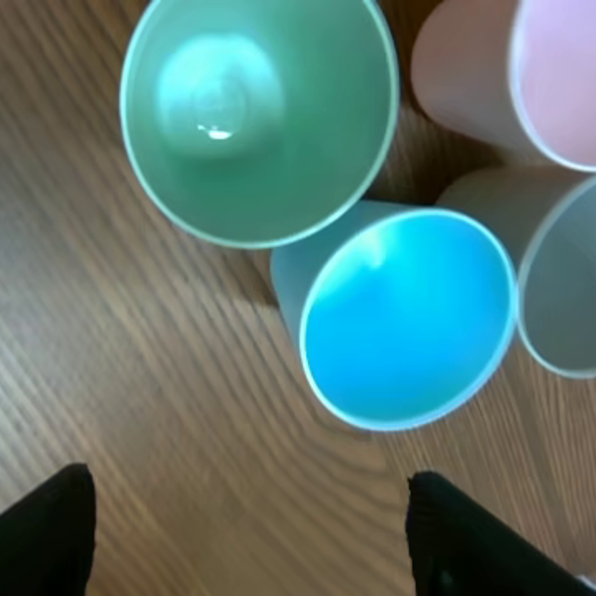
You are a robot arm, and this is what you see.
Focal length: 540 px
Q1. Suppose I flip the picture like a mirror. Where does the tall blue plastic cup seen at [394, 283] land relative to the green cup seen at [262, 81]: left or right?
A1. Left

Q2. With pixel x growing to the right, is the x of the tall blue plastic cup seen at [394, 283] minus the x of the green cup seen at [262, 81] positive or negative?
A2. Positive

